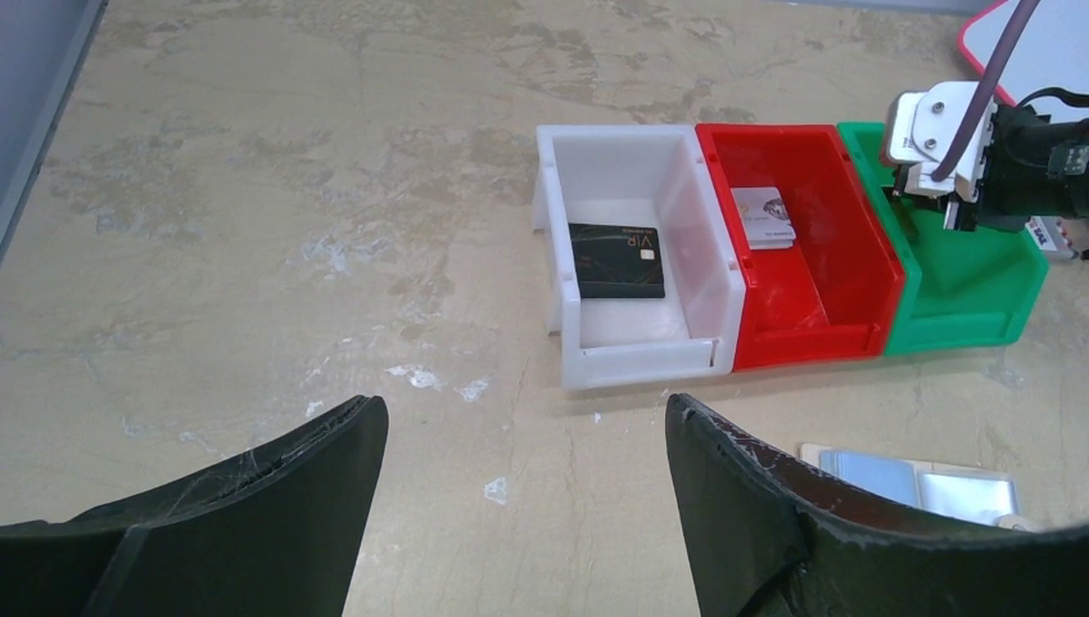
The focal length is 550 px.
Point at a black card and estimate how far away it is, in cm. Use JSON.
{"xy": [618, 251], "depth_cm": 44.0}
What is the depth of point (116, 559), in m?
0.06
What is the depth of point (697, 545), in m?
0.12
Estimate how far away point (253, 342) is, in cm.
37.7
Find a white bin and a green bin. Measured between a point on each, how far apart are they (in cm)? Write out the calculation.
White bin: at (622, 174), depth ≈ 43.1 cm
Green bin: at (977, 270), depth ≈ 43.6 cm
Gap across the image ≈ 29.5 cm
Depth gap = 43.6 - 43.1 = 0.5 cm
Distance = √(gap across the image² + depth gap²) = √(29.5² + 0.5²) = 29.5 cm
